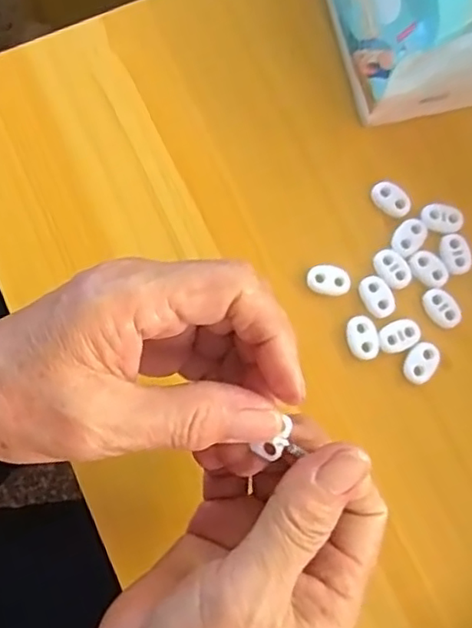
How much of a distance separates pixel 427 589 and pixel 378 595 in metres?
0.023

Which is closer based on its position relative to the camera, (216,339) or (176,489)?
(216,339)

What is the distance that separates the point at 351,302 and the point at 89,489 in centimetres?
16.3

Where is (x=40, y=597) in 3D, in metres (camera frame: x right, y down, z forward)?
(-0.133, 0.191, 0.419)

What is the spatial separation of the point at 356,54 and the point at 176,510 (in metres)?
0.247

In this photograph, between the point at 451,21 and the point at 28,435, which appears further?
the point at 451,21

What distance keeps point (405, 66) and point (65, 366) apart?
22.0 cm

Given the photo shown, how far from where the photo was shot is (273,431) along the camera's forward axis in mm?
219

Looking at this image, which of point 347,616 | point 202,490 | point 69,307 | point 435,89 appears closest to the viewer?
point 69,307

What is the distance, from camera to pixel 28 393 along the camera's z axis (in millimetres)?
196

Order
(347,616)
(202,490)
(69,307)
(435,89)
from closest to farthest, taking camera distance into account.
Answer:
(69,307) → (347,616) → (202,490) → (435,89)

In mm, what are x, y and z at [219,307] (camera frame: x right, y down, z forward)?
(-6, -2, 201)

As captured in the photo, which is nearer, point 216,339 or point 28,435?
point 28,435

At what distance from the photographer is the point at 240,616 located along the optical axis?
0.669ft

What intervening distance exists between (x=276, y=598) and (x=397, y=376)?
0.505 ft

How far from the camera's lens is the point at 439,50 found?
293 millimetres

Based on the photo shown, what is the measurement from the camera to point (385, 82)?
0.314m

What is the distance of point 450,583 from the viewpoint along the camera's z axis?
12.37 inches

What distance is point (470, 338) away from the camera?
1.109ft

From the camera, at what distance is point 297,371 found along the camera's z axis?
20.9cm

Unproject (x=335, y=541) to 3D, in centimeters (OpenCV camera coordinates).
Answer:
(3.6, 8.4, 23.7)

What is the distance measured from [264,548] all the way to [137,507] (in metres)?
0.091

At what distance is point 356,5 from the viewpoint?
32.2 cm
